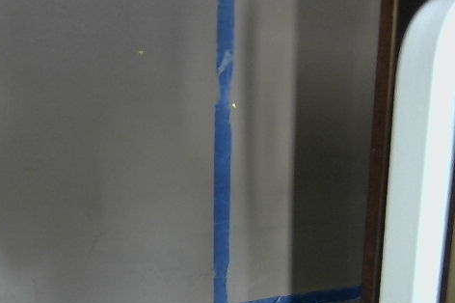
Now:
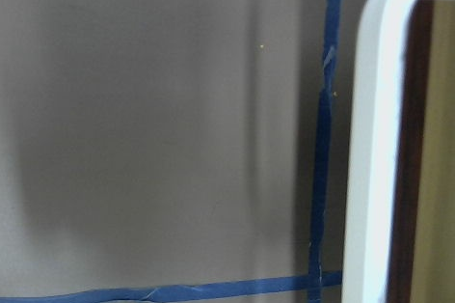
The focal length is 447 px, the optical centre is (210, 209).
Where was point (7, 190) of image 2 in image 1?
out of view
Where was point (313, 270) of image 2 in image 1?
out of view
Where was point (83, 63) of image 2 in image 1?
out of view
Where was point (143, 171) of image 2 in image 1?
[0, 203]
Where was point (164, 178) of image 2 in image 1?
[28, 209]
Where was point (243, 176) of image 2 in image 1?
[129, 202]
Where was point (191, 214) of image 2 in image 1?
[66, 250]
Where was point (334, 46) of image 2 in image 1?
[229, 51]
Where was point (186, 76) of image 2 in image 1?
[48, 88]
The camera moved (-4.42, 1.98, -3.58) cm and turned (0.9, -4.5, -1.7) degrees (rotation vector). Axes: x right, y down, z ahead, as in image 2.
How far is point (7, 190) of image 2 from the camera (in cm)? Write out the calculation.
In image 1: out of view, so can't triangulate
Estimated depth ≈ 23.8 cm
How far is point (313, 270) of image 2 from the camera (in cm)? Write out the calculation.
In image 1: out of view, so can't triangulate
Estimated depth ≈ 30.0 cm
